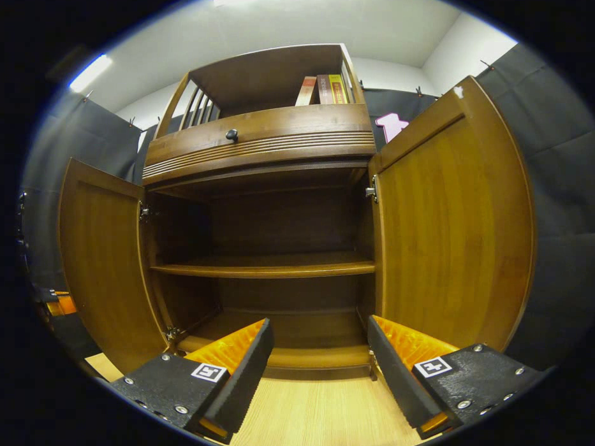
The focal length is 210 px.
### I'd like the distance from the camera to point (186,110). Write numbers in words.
Twenty-four inches

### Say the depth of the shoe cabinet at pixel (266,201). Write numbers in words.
Thirty-two inches

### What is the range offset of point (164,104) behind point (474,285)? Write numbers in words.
Forty-one inches

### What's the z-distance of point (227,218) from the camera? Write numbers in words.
Thirty-three inches

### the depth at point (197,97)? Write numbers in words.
Twenty-nine inches

